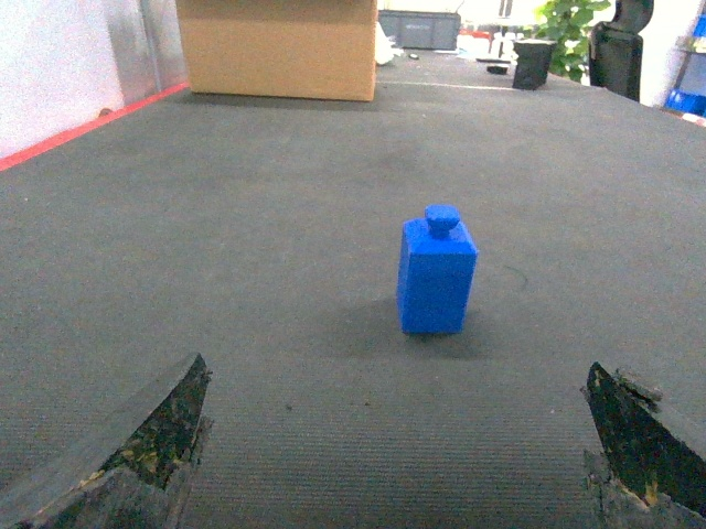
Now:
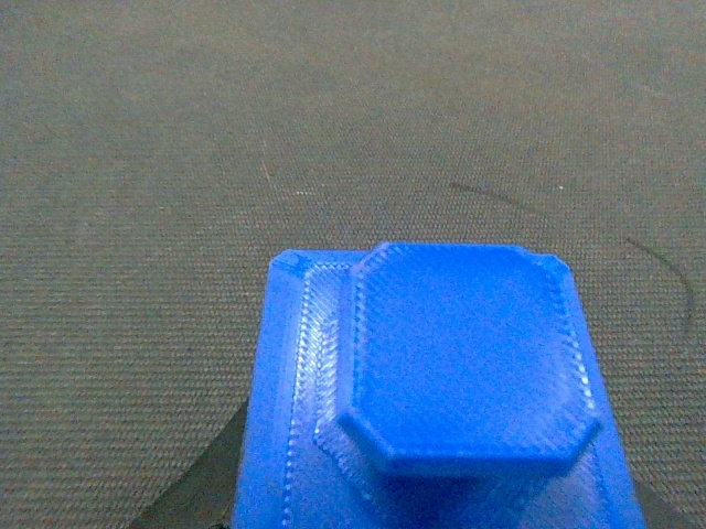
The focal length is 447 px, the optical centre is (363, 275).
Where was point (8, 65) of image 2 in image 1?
[228, 203]
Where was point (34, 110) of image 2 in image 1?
[247, 219]
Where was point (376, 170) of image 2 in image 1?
hidden
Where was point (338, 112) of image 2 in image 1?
[382, 225]
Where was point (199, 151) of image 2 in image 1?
[324, 234]
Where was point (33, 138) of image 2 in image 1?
[251, 228]
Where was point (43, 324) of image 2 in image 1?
[278, 279]
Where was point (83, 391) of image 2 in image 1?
[299, 295]
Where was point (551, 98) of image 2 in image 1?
[478, 223]
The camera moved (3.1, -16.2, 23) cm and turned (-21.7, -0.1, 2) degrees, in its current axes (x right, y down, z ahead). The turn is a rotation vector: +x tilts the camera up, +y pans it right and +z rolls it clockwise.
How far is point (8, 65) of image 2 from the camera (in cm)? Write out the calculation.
In image 1: (228, 203)
Lens distortion: small
With the camera's turn undone = (228, 203) rotated by (21.7, 0.1, -2) degrees = (203, 14)
Disparity in x = 203 - 8 = 195 px
Pixels from centre = 203 - 363 = -160 px
Depth = (focal length × move right - pixels from centre × move ahead) / disparity = (447 × 3.1 - (-160) × 23) / 195 = (1385.7 - (-3680)) / 195 = 5065.7 / 195 = 26.0 cm
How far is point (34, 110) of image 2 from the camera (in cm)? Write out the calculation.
In image 1: (247, 219)
Lens distortion: small
With the camera's turn undone = (247, 219) rotated by (21.7, 0.1, -2) degrees = (227, 34)
Disparity in x = 227 - 34 = 193 px
Pixels from centre = 227 - 363 = -136 px
Depth = (focal length × move right - pixels from centre × move ahead) / disparity = (447 × 3.1 - (-136) × 23) / 193 = (1385.7 - (-3128)) / 193 = 4513.7 / 193 = 23.4 cm
